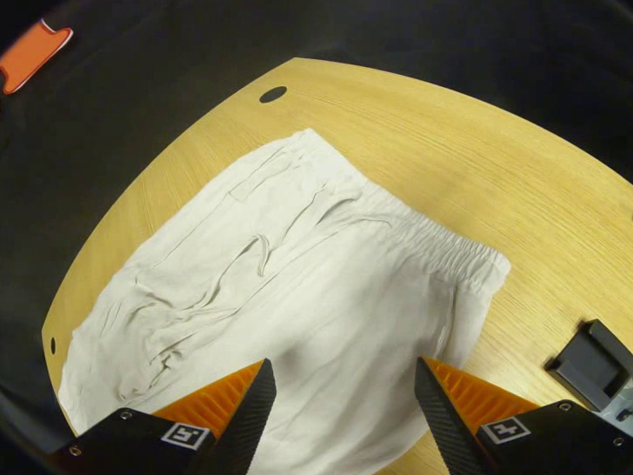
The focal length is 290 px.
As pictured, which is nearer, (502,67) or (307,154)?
(307,154)

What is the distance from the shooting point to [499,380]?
0.145 meters

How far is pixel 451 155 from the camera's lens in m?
0.244

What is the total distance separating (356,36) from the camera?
0.492 metres

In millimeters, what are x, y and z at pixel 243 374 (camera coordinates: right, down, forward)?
(-39, 79, 124)

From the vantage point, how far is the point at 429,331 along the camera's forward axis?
17.8 centimetres

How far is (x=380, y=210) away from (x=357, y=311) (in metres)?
0.101

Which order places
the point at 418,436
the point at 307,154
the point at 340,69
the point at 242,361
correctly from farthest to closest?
1. the point at 340,69
2. the point at 307,154
3. the point at 242,361
4. the point at 418,436

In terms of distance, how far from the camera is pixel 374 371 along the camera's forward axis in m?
0.178

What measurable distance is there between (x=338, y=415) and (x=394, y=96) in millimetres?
406

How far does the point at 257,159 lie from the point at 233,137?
114mm

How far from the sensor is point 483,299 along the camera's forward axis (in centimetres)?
17.1

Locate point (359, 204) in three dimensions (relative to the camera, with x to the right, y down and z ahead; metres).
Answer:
(0.039, -0.035, 0.250)

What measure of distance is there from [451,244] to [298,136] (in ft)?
0.746

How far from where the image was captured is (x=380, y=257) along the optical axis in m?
0.217

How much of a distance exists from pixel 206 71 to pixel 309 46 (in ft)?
0.817

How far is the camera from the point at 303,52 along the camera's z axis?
51.8 cm

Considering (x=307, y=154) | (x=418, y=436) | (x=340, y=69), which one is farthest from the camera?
(x=340, y=69)

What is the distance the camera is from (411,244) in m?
0.214

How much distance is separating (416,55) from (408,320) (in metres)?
0.689

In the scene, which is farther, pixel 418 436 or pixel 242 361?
pixel 242 361

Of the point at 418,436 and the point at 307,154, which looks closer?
the point at 418,436

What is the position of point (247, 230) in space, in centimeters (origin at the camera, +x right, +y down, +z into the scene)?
(-7.1, -0.8, 27.9)
